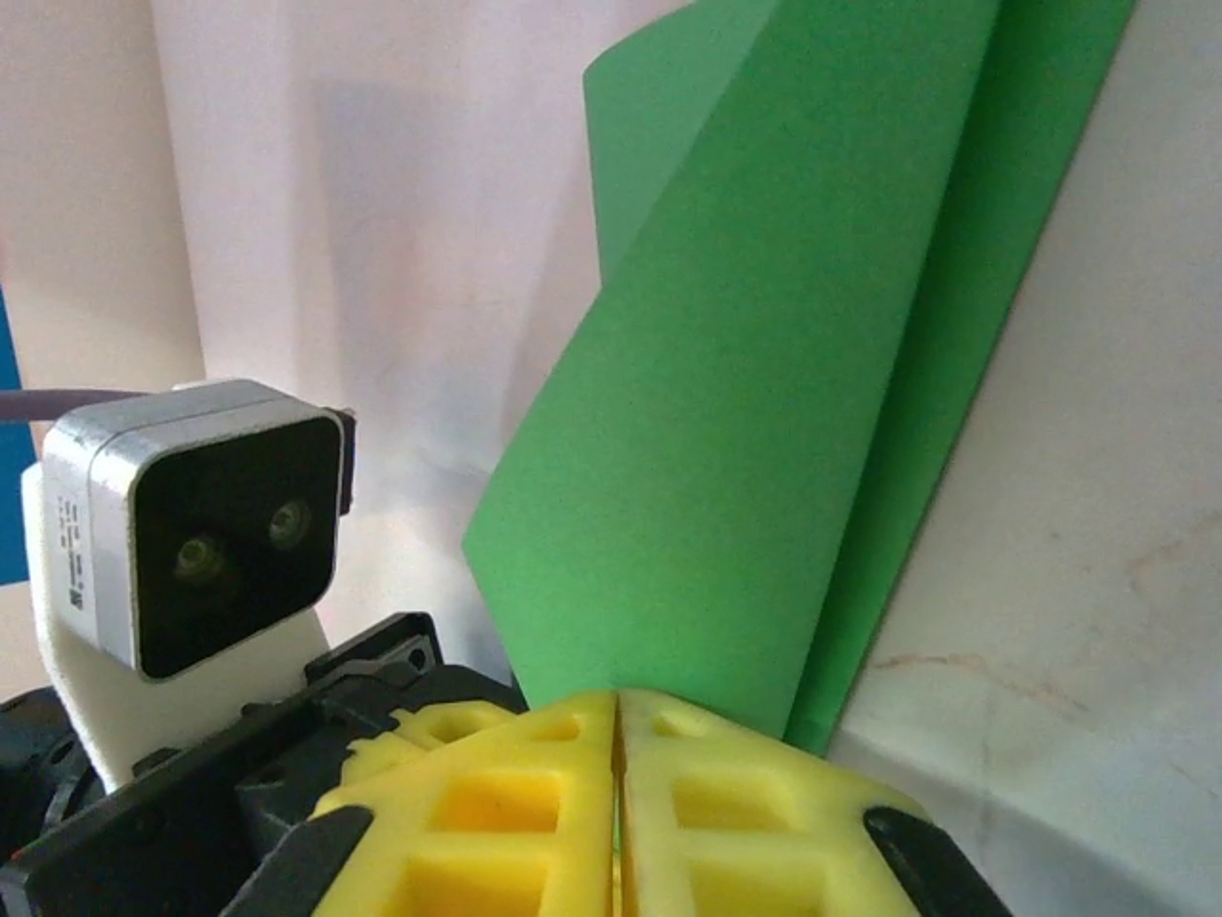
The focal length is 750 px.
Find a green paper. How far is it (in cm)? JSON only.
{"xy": [655, 533], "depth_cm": 9.2}
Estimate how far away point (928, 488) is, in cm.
8.3
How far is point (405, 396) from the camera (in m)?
0.223
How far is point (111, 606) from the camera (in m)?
0.115
